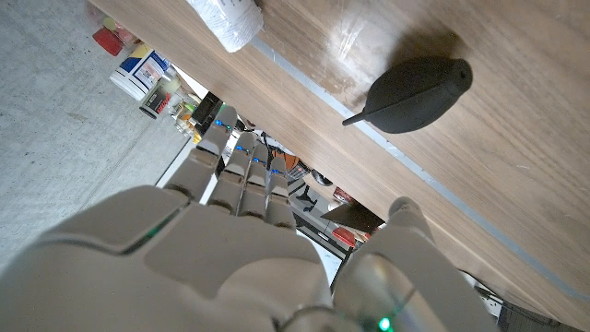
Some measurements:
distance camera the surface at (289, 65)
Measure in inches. 10.1
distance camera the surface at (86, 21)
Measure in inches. 27.2
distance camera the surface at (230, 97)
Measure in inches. 17.5
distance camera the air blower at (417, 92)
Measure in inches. 5.5
